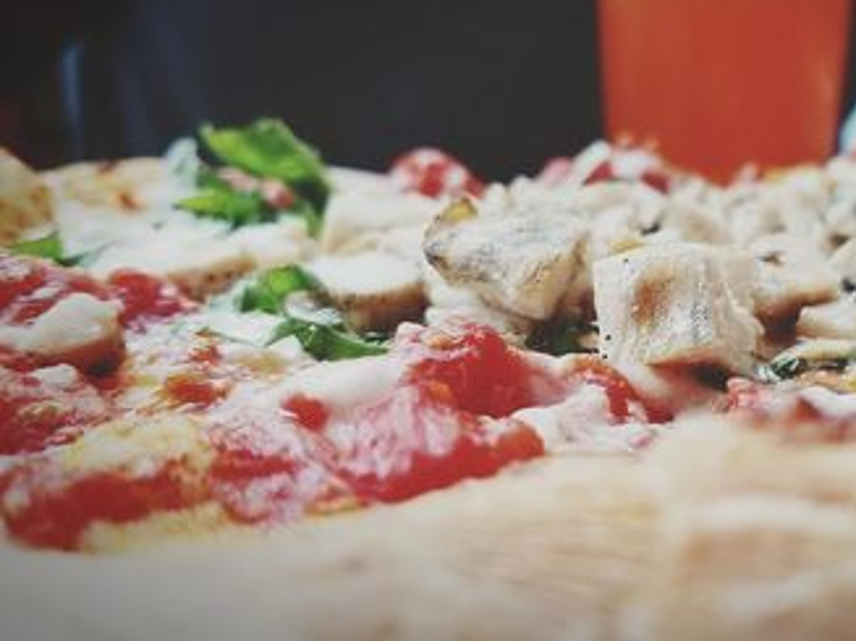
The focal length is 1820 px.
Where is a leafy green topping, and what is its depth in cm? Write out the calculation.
Pixel: (263, 166)
Endpoints: (195, 173), (325, 176)
Apparent size = √((325 - 195)² + (176 - 173)²) = 130 px
Physical size ≈ 2.7 cm
Depth = focal length × physical size / apparent size = 1820 × 2.7 / 130 = 37.8 cm
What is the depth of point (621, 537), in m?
0.207
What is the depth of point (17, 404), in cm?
23.6
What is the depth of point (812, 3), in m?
0.496
